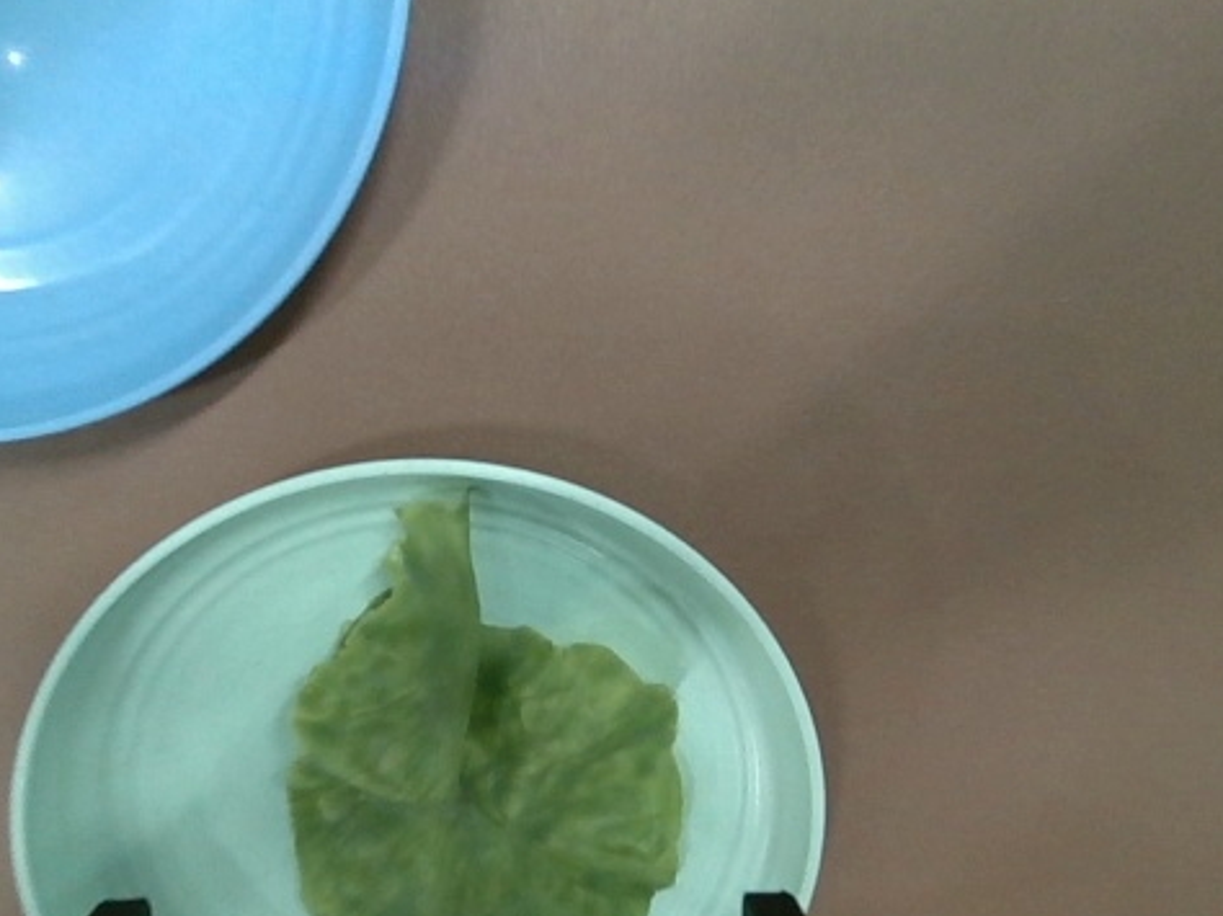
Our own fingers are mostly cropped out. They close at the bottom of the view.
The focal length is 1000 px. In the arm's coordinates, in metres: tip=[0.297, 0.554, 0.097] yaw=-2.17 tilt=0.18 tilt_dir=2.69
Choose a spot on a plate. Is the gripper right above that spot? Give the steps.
Plate: pixel (158, 741)
Spot straight below the gripper: (457, 712)
Error right in the picture: about -0.078 m
Error up in the picture: about -0.016 m
Picture right, in the arm's axes = (cos(yaw), sin(yaw)) = (cos(-2.17), sin(-2.17)) = (-0.564, -0.826)
Picture up, in the arm's axes = (-sin(yaw), cos(yaw)) = (0.826, -0.564)
Move = error right * picture right + error up * picture up = -0.078 * (-0.564, -0.826) + (-0.016) * (0.826, -0.564) = (0.031, 0.073) m
Goal = tip + move = (0.297, 0.554) + (0.031, 0.073) = (0.328, 0.627) m
Distance to move = sqrt(0.031^2 + 0.073^2) = 0.079 m
Lined up (within 0.02 m)? 0.079 >= 0.02, so no
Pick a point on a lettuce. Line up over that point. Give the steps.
Lettuce: pixel (486, 788)
Spot straight below the gripper: (457, 712)
Error right in the picture: about 0.006 m
Error up in the picture: about -0.030 m
Picture right, in the arm's axes = (cos(yaw), sin(yaw)) = (cos(-2.17), sin(-2.17)) = (-0.564, -0.826)
Picture up, in the arm's axes = (-sin(yaw), cos(yaw)) = (0.826, -0.564)
Move = error right * picture right + error up * picture up = 0.006 * (-0.564, -0.826) + (-0.030) * (0.826, -0.564) = (-0.028, 0.012) m
Goal = tip + move = (0.297, 0.554) + (-0.028, 0.012) = (0.269, 0.566) m
Distance to move = sqrt((-0.028)^2 + 0.012^2) = 0.030 m
Lined up before the move (within 0.02 m)? 0.030 >= 0.02, so no
